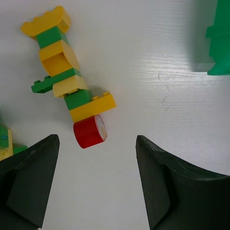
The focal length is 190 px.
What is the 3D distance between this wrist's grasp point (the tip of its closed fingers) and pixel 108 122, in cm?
16.3

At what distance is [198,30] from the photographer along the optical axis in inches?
10.71

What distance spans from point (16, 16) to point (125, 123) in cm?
22.8

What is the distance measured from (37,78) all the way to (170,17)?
0.216 meters

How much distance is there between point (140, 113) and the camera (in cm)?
30.8

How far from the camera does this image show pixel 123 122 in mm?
311

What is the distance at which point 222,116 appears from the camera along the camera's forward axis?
0.311 metres

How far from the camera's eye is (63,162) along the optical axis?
0.332 meters

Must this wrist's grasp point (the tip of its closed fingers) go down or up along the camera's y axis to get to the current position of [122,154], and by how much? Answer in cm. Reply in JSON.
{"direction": "down", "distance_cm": 5.1}

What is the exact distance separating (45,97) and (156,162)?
25.0 centimetres

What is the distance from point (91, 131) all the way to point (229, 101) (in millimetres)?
223

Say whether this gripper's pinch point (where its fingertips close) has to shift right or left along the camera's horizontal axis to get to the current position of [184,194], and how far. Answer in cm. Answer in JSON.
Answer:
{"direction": "right", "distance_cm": 3.7}

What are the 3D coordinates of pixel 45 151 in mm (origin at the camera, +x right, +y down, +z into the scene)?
(-44, 23, 116)

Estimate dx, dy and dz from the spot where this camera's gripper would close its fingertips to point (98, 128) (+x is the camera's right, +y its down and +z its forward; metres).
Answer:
(-0.007, -0.001, 0.100)

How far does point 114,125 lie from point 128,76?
8.2 cm

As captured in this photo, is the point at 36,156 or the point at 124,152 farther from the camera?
the point at 124,152

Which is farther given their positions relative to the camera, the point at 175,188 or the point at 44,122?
the point at 44,122

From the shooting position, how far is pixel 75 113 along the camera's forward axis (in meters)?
0.256

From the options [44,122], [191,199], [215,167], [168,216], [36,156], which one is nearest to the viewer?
[191,199]

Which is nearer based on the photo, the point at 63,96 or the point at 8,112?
the point at 63,96

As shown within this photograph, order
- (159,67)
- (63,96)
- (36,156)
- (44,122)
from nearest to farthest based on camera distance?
1. (36,156)
2. (63,96)
3. (159,67)
4. (44,122)

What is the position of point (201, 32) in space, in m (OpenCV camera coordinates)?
(0.123, -0.117, 0.273)

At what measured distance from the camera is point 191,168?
0.081 metres

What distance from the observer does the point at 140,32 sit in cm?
27.2

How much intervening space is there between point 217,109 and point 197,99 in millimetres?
39

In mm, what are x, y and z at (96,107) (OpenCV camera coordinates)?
(-25, -10, 254)

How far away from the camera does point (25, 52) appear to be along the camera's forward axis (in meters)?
0.276
